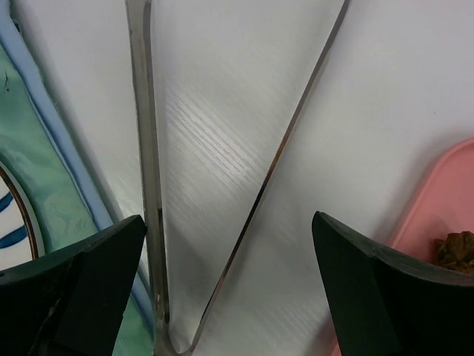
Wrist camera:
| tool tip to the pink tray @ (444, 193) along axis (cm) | 1.4 |
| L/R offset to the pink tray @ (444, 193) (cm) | 11.8 right |
